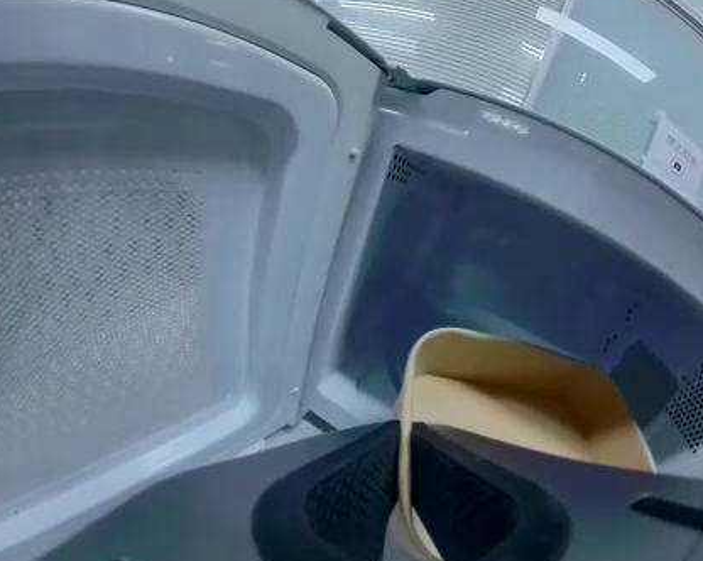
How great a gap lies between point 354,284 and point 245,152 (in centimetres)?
9.2

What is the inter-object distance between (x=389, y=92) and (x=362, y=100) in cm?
2.0

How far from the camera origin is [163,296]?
0.09m

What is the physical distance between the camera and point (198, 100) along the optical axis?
0.06m

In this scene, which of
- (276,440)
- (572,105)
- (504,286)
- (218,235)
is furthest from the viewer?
(572,105)

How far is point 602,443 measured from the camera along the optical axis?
10.5 centimetres

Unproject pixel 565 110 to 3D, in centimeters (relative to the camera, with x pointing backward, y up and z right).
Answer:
(-63.0, 63.8, 72.2)

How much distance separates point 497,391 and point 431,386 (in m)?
0.05

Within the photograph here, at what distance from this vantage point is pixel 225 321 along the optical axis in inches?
4.62

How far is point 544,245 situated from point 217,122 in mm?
374

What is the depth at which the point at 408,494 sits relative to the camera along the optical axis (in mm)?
82

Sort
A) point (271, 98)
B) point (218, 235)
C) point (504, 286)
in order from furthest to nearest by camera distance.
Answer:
point (504, 286) → point (218, 235) → point (271, 98)

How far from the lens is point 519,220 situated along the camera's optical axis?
298mm

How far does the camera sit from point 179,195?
0.08 meters

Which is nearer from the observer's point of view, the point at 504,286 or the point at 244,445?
the point at 244,445

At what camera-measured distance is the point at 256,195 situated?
3.78 inches

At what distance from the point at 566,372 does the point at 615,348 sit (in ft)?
0.71

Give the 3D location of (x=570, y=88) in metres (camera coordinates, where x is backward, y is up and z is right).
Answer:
(-0.600, 0.728, 0.741)

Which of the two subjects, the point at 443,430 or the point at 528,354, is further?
the point at 528,354

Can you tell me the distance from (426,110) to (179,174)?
104 mm

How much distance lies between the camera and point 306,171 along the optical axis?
10.0 centimetres

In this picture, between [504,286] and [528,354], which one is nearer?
[528,354]

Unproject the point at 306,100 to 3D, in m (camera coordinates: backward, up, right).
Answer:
(-0.082, 0.063, -0.018)
